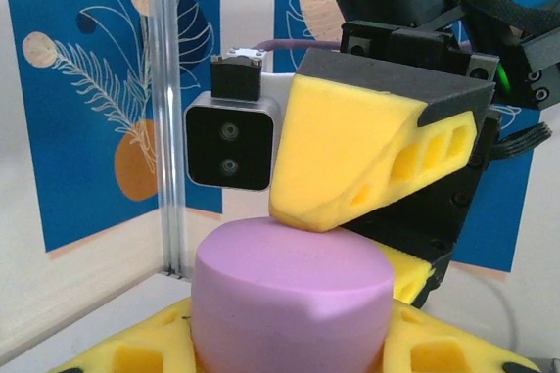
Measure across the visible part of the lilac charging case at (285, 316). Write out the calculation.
Actual span ≈ 3.6 cm
Edge pixels: (192, 303), (387, 332)
Apparent span = √((387 - 192)² + (332 - 303)²) = 197 px
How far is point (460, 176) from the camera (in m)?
0.144
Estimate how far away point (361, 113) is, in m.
0.086
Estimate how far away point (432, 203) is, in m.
0.152
